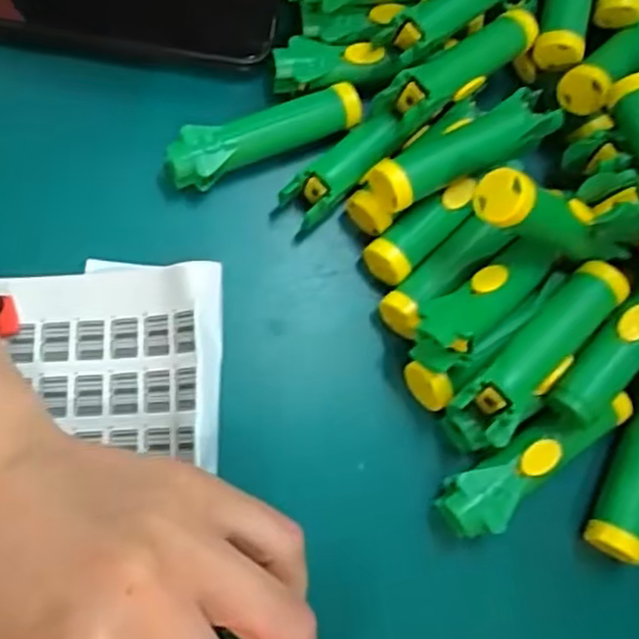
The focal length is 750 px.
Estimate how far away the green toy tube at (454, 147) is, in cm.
29.4
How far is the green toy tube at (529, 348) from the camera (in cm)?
26.9
